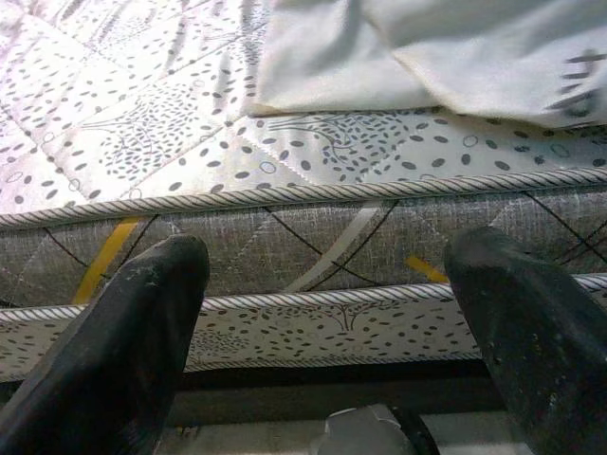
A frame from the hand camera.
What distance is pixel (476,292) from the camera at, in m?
Roughly 0.084 meters.
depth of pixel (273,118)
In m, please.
Depth: 0.262 meters.
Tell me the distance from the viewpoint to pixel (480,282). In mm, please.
Somewhere near 82 millimeters.
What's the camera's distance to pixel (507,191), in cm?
Roughly 20.6 centimeters from the viewpoint.
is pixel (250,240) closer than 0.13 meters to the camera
no
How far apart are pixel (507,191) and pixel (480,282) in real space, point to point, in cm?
They're about 14.6 centimeters apart.
